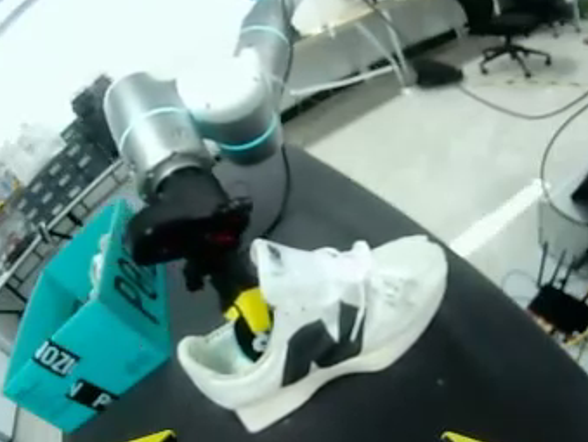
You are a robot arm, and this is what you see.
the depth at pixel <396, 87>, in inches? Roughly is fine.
It's about 119 inches away.
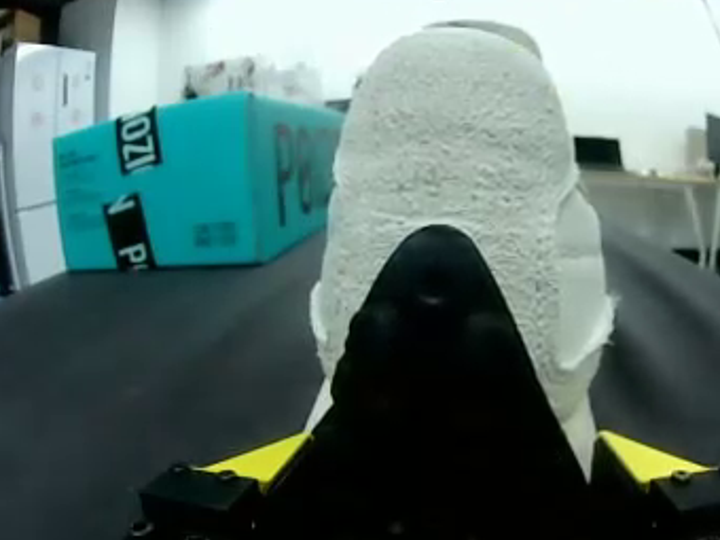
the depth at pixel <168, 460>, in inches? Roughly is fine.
It's about 6 inches away.
